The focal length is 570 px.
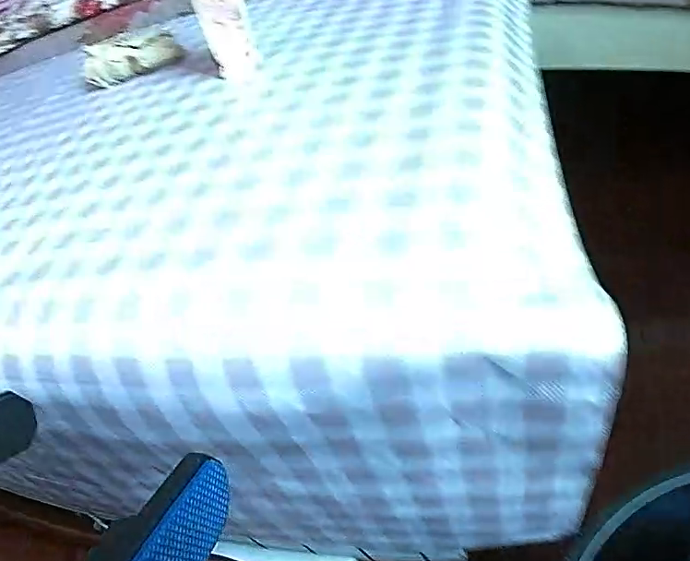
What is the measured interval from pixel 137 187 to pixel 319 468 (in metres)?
0.198

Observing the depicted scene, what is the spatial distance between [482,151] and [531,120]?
0.078m

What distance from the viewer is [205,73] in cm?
46.4

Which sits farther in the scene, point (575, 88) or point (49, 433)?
point (575, 88)

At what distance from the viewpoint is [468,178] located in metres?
0.248

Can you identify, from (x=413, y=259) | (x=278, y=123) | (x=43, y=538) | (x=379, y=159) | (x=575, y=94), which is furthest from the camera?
(x=575, y=94)

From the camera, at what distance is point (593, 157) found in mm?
958

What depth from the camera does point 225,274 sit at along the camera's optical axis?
24.2 centimetres

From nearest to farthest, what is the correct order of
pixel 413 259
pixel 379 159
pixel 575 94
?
pixel 413 259 < pixel 379 159 < pixel 575 94

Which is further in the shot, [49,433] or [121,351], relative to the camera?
[49,433]

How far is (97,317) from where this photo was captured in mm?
249

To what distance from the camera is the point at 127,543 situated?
0.083m

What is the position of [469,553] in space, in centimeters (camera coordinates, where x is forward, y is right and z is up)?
(42.4, 9.5, -22.7)

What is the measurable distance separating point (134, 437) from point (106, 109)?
0.332 meters

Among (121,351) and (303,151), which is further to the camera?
(303,151)

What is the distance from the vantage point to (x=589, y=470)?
239 millimetres

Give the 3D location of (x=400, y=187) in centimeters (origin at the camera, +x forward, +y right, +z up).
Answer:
(25.5, 2.5, 4.2)

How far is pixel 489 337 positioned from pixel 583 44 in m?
0.643

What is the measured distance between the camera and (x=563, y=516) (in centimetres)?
28.5

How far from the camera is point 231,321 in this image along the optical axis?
22.3cm

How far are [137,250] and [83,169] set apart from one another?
0.508 ft

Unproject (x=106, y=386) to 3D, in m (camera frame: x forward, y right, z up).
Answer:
(0.248, -0.114, -0.048)

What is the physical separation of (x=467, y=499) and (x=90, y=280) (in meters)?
0.226
